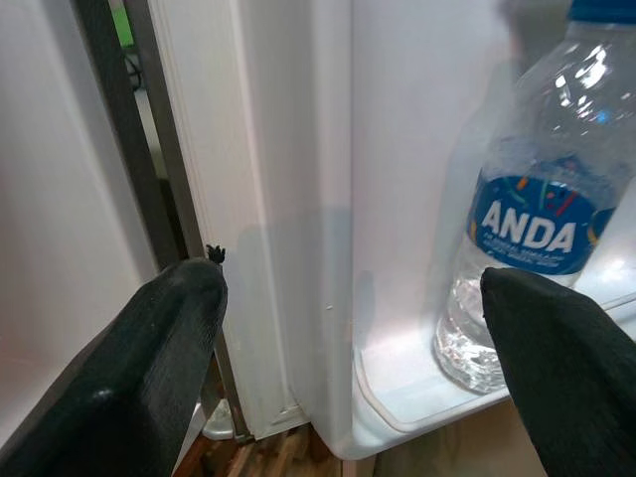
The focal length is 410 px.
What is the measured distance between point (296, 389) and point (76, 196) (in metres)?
0.161

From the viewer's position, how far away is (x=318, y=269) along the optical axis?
0.540 feet

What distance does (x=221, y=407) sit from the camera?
29.5 cm

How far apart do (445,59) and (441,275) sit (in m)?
0.121

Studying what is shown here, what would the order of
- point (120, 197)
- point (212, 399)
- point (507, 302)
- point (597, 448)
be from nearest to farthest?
point (597, 448) < point (507, 302) < point (120, 197) < point (212, 399)

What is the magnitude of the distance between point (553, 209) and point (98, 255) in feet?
0.743

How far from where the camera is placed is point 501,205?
0.176 m

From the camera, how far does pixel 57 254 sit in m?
0.235

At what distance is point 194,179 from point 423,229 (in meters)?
0.127

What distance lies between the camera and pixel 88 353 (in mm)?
63

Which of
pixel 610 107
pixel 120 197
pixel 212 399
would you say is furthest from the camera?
pixel 212 399

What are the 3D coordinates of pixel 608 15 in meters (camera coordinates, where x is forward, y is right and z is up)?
(0.136, 0.097, 0.076)

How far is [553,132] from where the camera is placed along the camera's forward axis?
0.518 ft

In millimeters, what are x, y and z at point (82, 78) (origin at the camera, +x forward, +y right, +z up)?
(175, -102, 70)

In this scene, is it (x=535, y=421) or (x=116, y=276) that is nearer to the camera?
(x=535, y=421)

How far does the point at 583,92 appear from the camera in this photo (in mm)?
148

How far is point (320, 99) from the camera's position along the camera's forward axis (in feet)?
0.418

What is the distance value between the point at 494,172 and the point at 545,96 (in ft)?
0.116

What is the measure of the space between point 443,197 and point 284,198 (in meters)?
0.096

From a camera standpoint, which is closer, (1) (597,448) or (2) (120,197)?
(1) (597,448)

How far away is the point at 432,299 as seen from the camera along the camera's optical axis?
0.251 metres

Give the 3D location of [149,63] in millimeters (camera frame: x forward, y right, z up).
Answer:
(154, -65, 68)

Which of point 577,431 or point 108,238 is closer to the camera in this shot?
point 577,431
